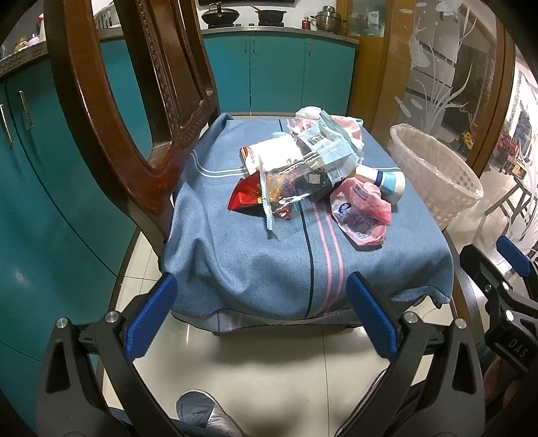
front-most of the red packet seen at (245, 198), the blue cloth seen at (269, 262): The blue cloth
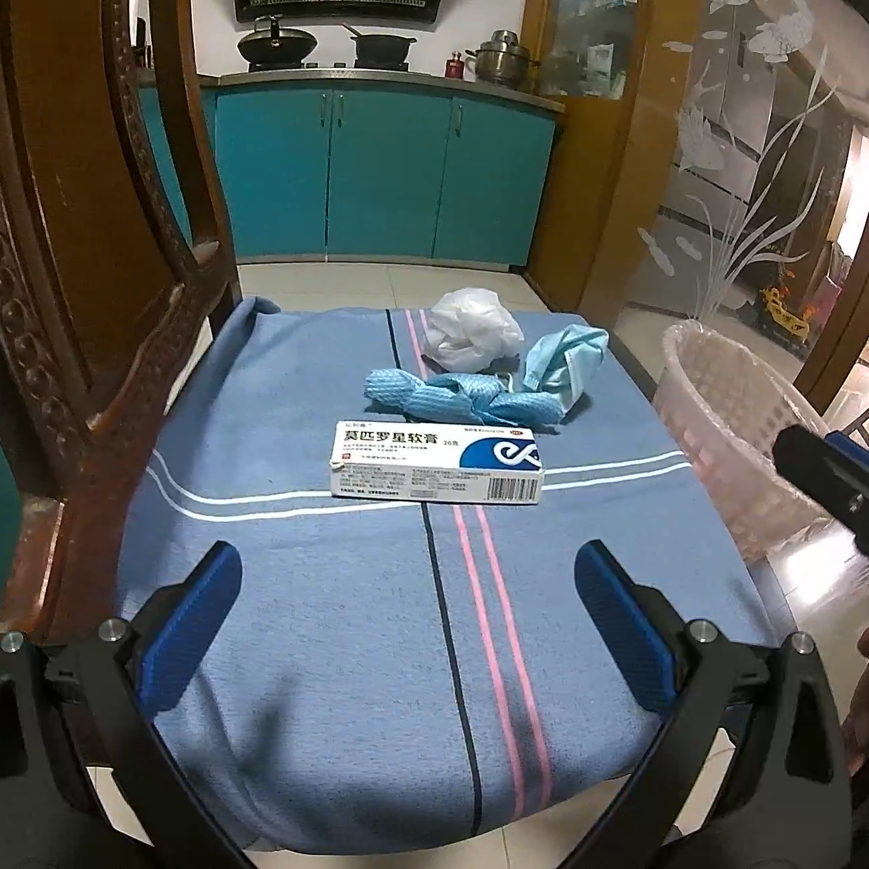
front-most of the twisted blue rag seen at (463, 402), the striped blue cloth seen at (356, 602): The striped blue cloth
